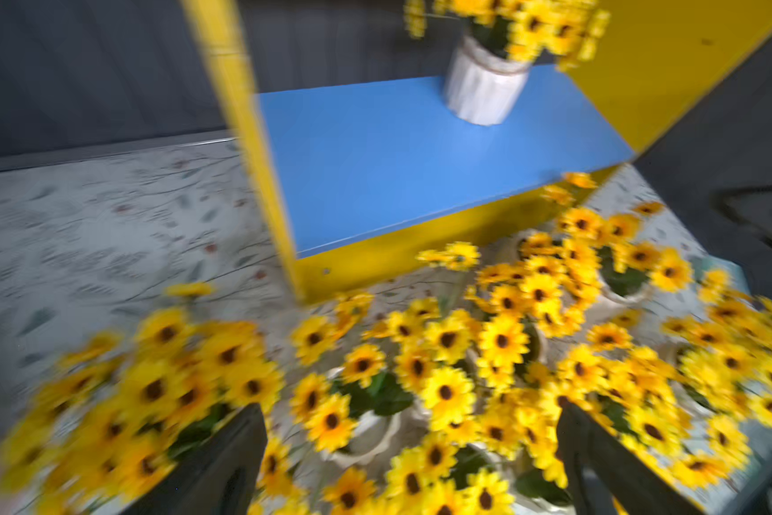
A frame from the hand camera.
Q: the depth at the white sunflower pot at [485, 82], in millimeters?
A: 345 mm
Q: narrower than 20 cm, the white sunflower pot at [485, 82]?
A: yes
